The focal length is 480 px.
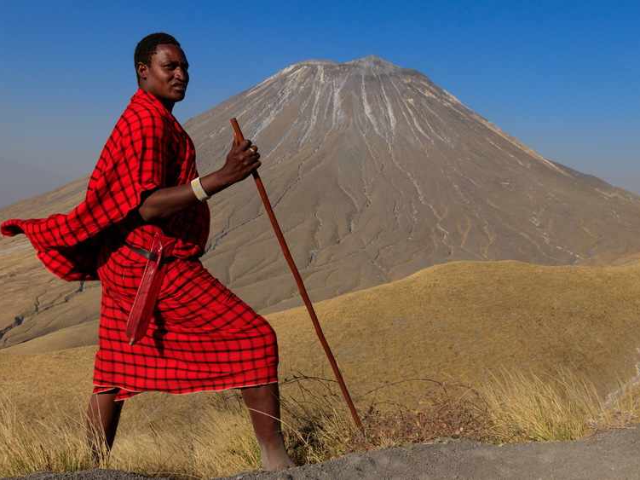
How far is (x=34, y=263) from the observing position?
183 ft

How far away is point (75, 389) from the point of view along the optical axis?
8855mm

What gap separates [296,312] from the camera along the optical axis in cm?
1250

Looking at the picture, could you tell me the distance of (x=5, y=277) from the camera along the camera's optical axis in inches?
2105

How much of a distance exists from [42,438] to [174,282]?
1.28m

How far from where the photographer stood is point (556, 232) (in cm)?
5738

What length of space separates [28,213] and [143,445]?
90.6m

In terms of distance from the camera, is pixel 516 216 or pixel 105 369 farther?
pixel 516 216

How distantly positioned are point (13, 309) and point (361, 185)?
145ft

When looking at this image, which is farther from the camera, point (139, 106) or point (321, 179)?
point (321, 179)

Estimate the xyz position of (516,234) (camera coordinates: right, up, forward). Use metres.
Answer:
(22.78, 0.60, 55.73)

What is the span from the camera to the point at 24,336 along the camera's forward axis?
40036 millimetres

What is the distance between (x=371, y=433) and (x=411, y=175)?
70281 millimetres

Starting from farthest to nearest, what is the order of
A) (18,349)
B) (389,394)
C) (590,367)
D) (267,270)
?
1. (267,270)
2. (18,349)
3. (590,367)
4. (389,394)

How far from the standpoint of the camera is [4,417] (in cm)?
247

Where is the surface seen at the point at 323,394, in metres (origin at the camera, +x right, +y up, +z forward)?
(0.02, -0.96, 3.01)

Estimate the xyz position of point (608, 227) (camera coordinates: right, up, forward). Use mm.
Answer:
(34750, 1548, 57667)

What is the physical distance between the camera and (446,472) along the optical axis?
2.04 m

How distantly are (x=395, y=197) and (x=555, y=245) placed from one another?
821 inches

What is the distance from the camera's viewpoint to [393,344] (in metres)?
9.81

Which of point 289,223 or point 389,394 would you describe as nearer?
point 389,394

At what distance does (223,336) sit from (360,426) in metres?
0.92

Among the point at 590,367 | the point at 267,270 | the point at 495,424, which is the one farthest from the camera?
the point at 267,270
